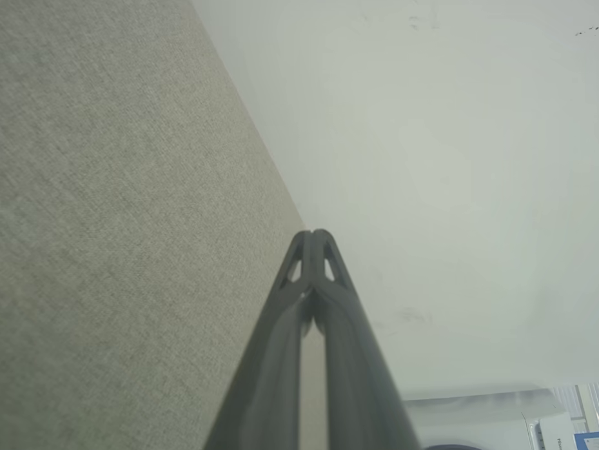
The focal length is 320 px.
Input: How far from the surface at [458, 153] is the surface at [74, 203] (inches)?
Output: Estimated: 24.5 in.
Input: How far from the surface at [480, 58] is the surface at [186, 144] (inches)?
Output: Estimated: 20.0 in.
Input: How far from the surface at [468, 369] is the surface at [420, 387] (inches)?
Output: Estimated: 7.5 in.
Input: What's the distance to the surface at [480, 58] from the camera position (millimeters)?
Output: I'd say 495 mm.
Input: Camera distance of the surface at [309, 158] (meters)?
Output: Approximately 0.644 m.
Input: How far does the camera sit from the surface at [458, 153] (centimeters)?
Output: Estimated at 59.8 cm.
